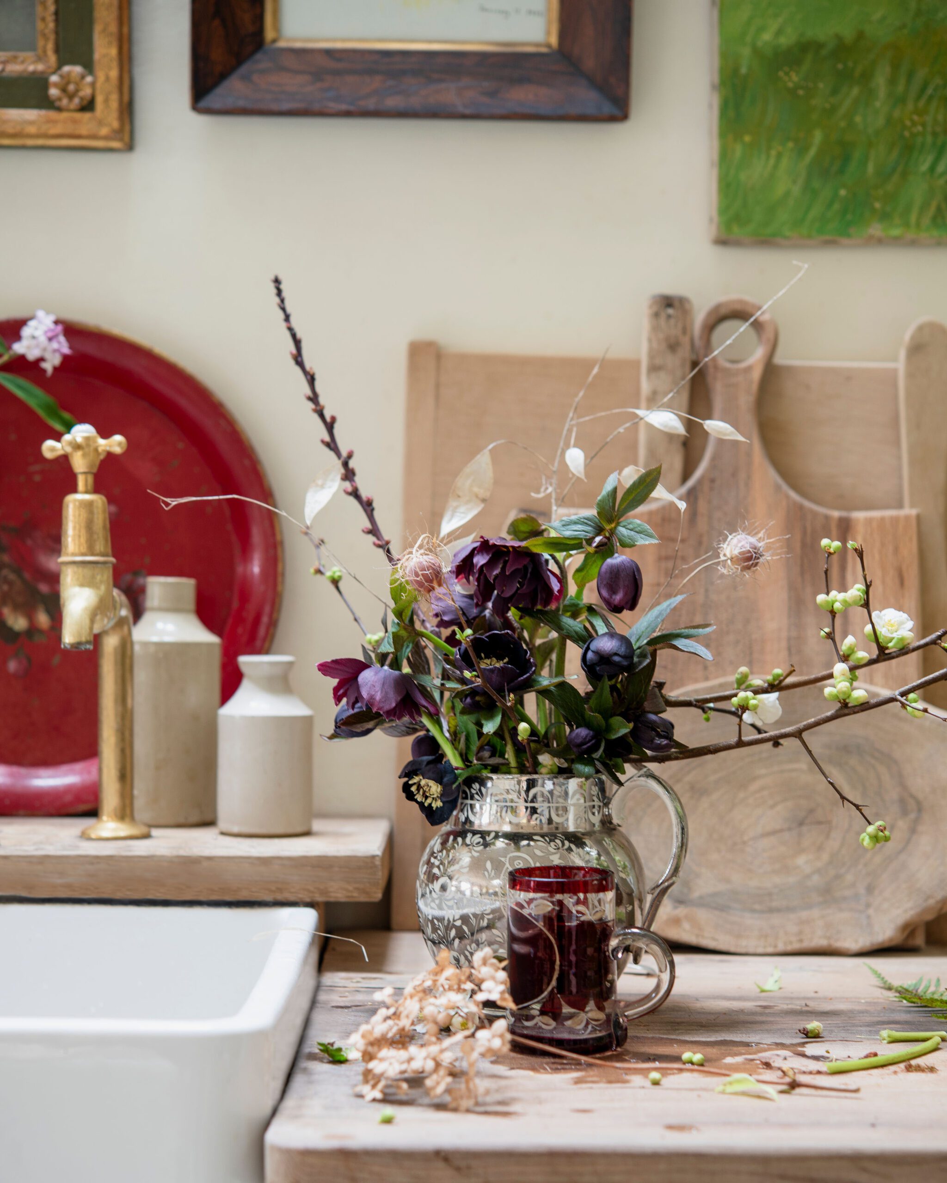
The ruby red glass mug at pixel (573, 961) sits 986 mm from the camera.
The estimate for the length of the stoneware bottle at pixel (174, 708) is 191 mm.
To fit around the etched glass pitcher at pixel (528, 841), the fingers should spread 174 mm.
Along the camera's viewing axis, the bare twig at pixel (330, 429) is 1108 mm out.
